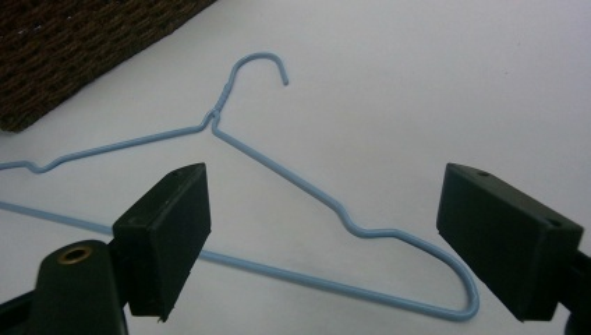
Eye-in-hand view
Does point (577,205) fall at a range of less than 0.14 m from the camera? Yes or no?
no
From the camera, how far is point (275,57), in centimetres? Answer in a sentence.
From the viewpoint of this photo, point (275,57) is 29.3 cm away.
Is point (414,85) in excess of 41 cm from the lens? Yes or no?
no
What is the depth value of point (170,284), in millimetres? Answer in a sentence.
The estimated depth of point (170,284) from the camera is 70 mm.
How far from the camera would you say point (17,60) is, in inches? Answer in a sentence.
Point (17,60) is at a depth of 10.5 in.
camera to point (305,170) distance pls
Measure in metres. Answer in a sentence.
Point (305,170) sits 0.218 m from the camera.
